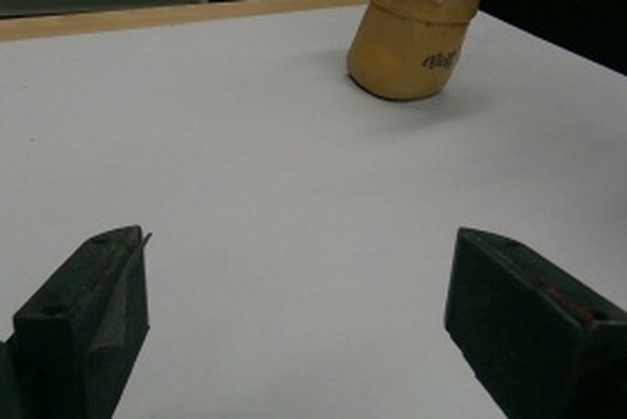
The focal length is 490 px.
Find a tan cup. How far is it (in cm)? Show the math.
Pixel: (410, 34)
Edge pixels: (366, 14), (459, 51)
Size in the image = sqrt((459 - 366)**2 + (51 - 14)**2) = 100 px
Physical size ~ 7.6 cm
Depth = focal length * physical size / size in the image = 490 * 7.6 / 100 = 37.2 cm
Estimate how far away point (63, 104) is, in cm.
31.3
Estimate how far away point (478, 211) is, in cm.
28.8
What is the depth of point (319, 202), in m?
0.274
